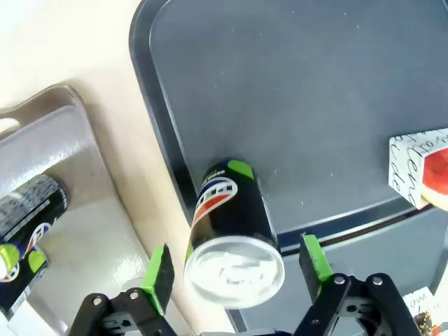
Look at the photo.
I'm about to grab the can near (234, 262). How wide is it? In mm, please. 50 millimetres
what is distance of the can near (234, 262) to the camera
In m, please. 0.115 metres
